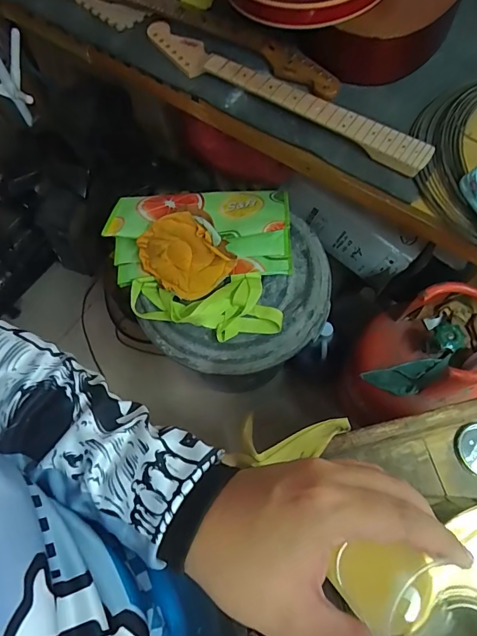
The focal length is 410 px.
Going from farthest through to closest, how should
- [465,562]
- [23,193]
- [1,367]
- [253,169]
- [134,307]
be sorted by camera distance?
[23,193], [253,169], [134,307], [1,367], [465,562]

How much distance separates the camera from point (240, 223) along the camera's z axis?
857mm

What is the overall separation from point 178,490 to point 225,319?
2.054 feet

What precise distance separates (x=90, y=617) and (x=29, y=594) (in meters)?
0.05

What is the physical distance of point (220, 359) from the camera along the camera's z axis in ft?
2.73

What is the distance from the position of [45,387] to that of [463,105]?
874 millimetres

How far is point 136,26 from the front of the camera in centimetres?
90.4

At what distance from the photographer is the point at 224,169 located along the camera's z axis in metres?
1.09

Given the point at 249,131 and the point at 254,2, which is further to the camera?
the point at 249,131

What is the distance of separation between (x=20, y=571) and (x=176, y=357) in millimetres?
696

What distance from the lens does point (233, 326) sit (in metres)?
0.82

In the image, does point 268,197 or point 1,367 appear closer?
point 1,367

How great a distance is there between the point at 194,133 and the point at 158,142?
0.18 metres

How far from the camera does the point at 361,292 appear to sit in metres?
1.10

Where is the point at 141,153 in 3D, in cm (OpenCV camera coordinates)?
(-27.4, -46.4, 115.6)

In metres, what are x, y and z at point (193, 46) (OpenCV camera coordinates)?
(-0.092, -0.553, 0.835)

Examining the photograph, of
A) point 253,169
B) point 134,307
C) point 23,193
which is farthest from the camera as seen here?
point 23,193

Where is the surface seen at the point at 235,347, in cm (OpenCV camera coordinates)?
(-0.6, 6.1, 84.0)

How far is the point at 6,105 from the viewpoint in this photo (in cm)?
121.2

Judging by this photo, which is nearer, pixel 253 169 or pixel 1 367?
pixel 1 367

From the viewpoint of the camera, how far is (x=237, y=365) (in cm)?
83.8

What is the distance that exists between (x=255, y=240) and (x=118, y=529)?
69.7 cm

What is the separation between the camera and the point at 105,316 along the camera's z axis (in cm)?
143.1
